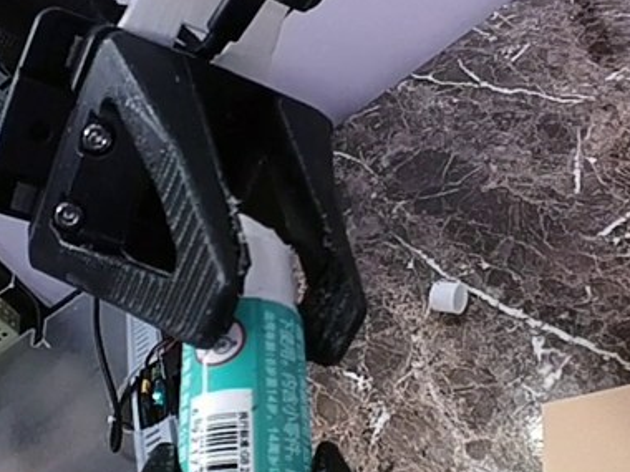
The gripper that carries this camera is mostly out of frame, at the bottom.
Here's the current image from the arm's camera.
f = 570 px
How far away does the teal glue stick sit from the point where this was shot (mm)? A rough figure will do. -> About 88 millimeters from the camera.
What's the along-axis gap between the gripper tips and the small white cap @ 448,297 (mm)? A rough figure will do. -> Around 262 millimeters to go.
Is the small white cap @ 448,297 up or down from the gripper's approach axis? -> Go down.
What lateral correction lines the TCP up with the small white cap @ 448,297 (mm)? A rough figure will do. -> 152 millimeters right, roughly.
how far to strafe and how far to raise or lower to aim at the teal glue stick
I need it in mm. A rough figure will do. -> Translate 0 millimeters right and 17 millimeters up.
